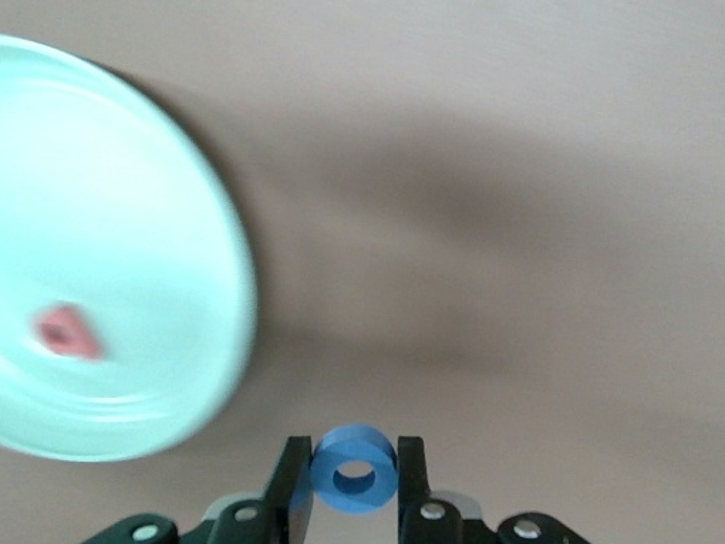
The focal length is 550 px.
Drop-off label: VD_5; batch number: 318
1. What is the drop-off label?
The drop-off label is VD_5.
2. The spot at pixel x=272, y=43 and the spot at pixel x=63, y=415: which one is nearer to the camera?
The spot at pixel x=272, y=43.
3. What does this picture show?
A black gripper holds a blue ring-shaped object above a plain pale surface, near a mint-green plate with a small pink object on it.
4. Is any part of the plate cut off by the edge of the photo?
Yes, the plate is cut off by the left edge of the photo.
